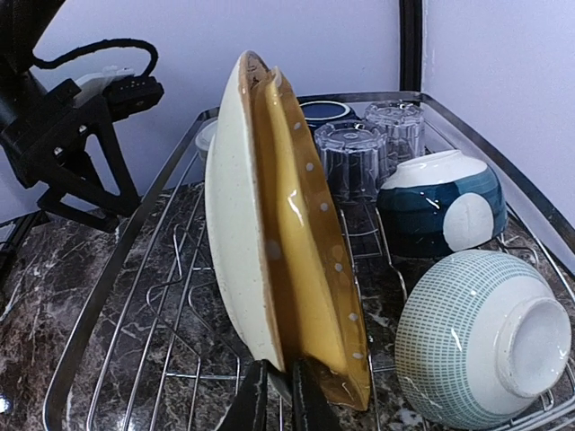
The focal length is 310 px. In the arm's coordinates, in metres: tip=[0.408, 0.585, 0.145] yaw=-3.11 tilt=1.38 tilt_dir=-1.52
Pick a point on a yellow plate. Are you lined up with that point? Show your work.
Yellow plate: at (314, 292)
Going straight down, the gripper lands at: (280, 372)
Offset right in the picture: about 0.013 m
Offset up in the picture: about 0.015 m
Picture right, in the arm's axes = (cos(yaw), sin(yaw)) = (cos(-3.11), sin(-3.11)) = (-1.000, -0.032)
Picture up, in the arm's axes = (-sin(yaw), cos(yaw)) = (0.032, -1.000)
Move = offset right * picture right + offset up * picture up = 0.013 * (-1.000, -0.032) + 0.015 * (0.032, -1.000) = (-0.013, -0.015) m
Target = tip + move = (0.408, 0.585) + (-0.013, -0.015) = (0.395, 0.570) m
Length of the move = sqrt((-0.013)^2 + (-0.015)^2) = 0.01985 m
Lined up (within 0.02 m)? 0.01985 < 0.02, so yes
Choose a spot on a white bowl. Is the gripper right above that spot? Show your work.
White bowl: at (483, 340)
Going straight down, the gripper lands at: (280, 372)
Offset right in the picture: about 0.088 m
Offset up in the picture: about 0.010 m
Picture right, in the arm's axes = (cos(yaw), sin(yaw)) = (cos(-3.11), sin(-3.11)) = (-1.000, -0.032)
Picture up, in the arm's axes = (-sin(yaw), cos(yaw)) = (0.032, -1.000)
Move = offset right * picture right + offset up * picture up = 0.088 * (-1.000, -0.032) + 0.010 * (0.032, -1.000) = (-0.088, -0.013) m
Target = tip + move = (0.408, 0.585) + (-0.088, -0.013) = (0.320, 0.572) m
Length of the move = sqrt((-0.088)^2 + (-0.013)^2) = 0.089 m
Lined up (within 0.02 m)? 0.089 >= 0.02, so no
